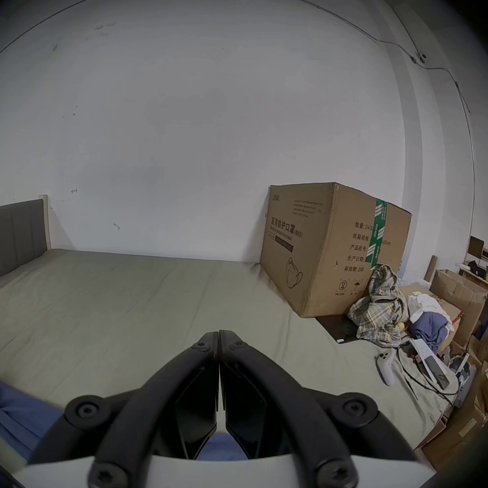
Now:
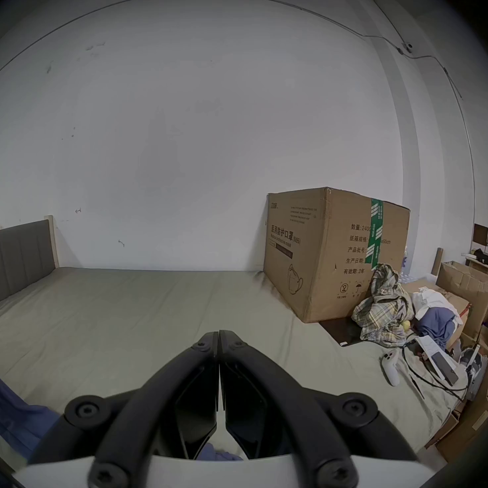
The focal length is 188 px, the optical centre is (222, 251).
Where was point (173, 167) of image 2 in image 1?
[176, 151]
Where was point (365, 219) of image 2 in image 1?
[369, 218]
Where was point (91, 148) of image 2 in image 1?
[92, 127]
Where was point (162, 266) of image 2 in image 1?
[157, 252]
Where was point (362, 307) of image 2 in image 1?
[359, 305]
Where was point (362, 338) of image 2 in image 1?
[358, 337]
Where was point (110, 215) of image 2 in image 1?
[106, 196]
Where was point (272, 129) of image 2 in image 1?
[279, 121]
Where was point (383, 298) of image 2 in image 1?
[380, 298]
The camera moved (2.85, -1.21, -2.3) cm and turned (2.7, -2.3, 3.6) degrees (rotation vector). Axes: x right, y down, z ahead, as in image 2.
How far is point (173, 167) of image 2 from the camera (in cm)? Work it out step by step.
In image 1: (176, 151)
Lens distortion: too large to triangulate
Depth ≈ 102.4 cm
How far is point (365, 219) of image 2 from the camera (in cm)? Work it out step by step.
In image 1: (369, 218)
Lens distortion: too large to triangulate
Depth ≈ 55.9 cm
